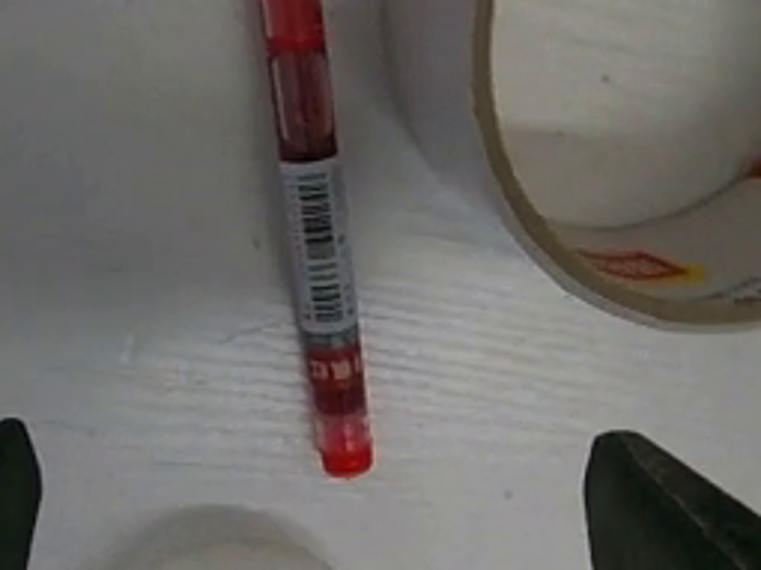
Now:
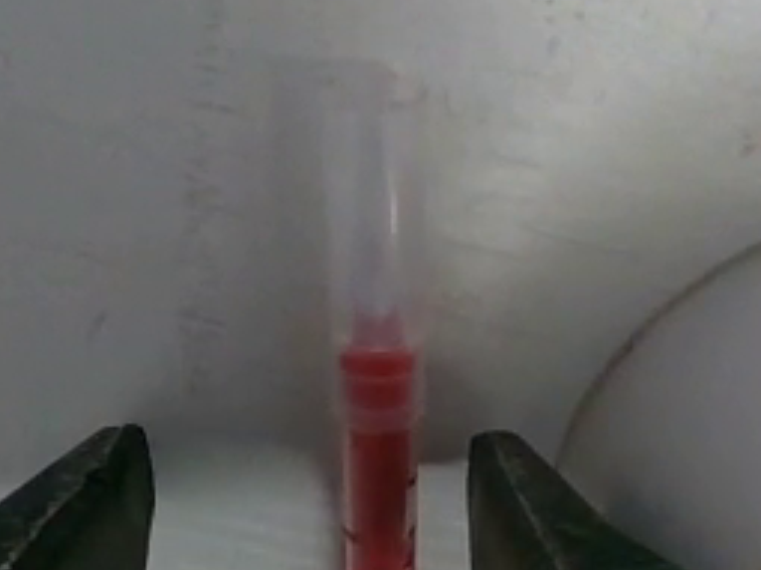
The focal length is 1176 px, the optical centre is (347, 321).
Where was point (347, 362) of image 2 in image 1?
out of view
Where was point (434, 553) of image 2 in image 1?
[339, 47]
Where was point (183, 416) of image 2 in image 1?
out of view
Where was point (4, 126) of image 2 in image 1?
out of view
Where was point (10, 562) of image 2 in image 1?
on the gripper
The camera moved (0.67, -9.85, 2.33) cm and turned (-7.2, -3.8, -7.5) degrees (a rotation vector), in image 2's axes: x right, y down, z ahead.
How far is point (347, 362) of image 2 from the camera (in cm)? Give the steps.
Match in image 1: out of view, so can't triangulate
Depth by eye: about 13.7 cm
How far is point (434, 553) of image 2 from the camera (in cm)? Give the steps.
Match in image 1: (339, 47)
Lens distortion: small
With the camera's turn undone = (339, 47) rotated by (7.2, 3.8, 7.5) degrees = (465, -108)
Disparity in y = -108 - 553 = -661 px
Pixels from centre = -108 - 321 = -429 px
Depth = (focal length * move down - pixels from centre * move ahead) / disparity = (1176 * (-9.85) - (-429) * 2.33) / (-661) = (-11583.6 - (-999.57)) / (-661) = -10584.03 / (-661) = 16.0 cm
